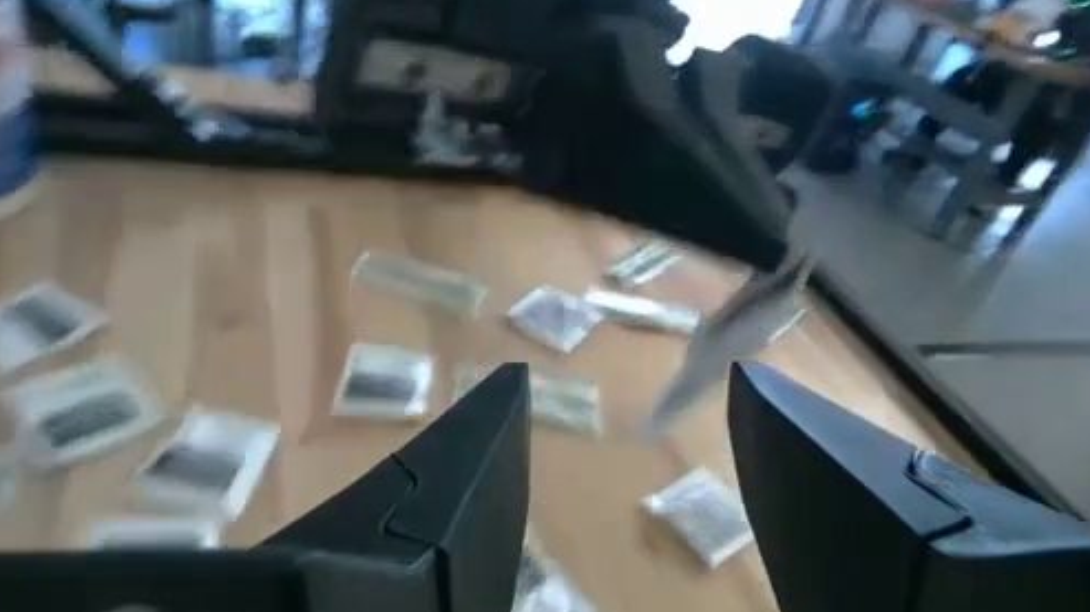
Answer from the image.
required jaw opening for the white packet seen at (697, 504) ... 4.9 cm
